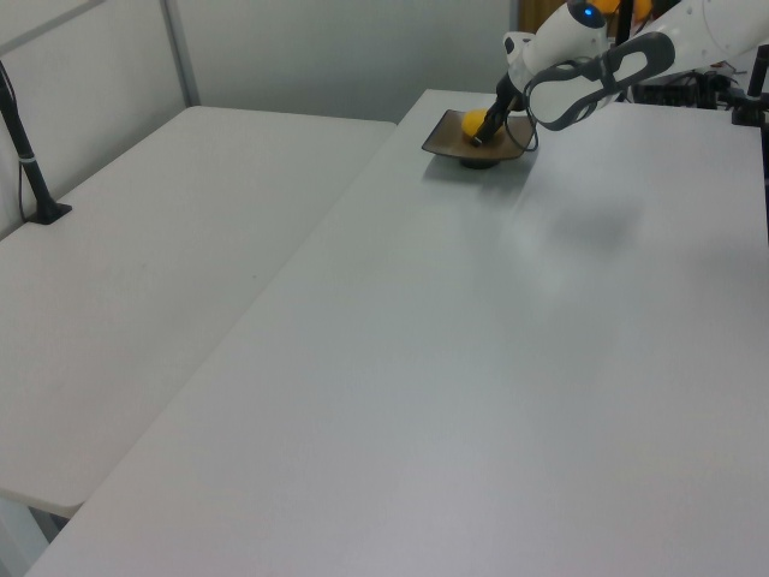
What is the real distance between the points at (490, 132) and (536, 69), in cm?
16.1
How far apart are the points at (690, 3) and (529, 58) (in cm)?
30.8
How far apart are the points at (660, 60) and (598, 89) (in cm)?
10.2
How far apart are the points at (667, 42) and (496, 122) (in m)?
0.389
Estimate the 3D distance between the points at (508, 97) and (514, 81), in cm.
4.3
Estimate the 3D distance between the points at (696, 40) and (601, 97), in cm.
15.7
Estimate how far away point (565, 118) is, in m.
1.197
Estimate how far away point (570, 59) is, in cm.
125.2
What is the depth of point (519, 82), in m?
1.328
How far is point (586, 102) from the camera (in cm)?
116.1
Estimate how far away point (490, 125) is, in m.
1.401
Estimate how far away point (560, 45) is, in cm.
123.1
